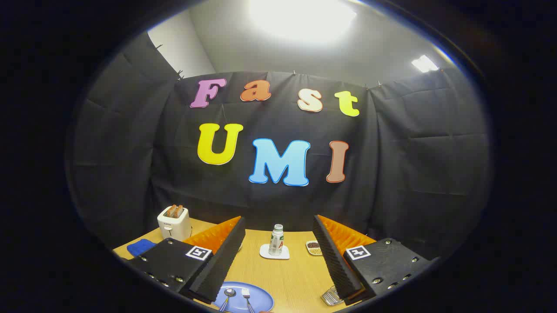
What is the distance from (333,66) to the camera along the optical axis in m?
1.20

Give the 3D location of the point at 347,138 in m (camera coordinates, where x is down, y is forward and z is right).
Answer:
(-0.175, 0.836, 0.421)

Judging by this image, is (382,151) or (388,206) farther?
(382,151)

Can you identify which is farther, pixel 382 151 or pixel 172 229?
pixel 382 151

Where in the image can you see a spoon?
[228,293]

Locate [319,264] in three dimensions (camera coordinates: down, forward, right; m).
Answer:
(0.496, 0.437, 0.163)

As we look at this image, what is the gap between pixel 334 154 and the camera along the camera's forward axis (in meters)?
0.83

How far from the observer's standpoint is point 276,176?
79.6 centimetres

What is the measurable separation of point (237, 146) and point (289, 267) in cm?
74.6

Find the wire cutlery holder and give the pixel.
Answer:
(330,297)

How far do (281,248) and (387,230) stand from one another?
2.248 ft

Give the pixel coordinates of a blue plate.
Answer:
(261, 296)

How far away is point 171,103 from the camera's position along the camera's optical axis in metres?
0.75

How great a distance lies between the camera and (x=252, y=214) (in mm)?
774

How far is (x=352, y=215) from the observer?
808mm

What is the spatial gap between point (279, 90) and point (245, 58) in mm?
1074

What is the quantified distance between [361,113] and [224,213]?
1173 millimetres

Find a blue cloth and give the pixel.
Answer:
(139, 247)

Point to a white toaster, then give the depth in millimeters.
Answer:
(173,222), 409 millimeters

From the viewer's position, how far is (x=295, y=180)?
804mm

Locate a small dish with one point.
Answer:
[313,247]

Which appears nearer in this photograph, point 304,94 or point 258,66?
point 304,94

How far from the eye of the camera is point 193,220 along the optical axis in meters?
0.72
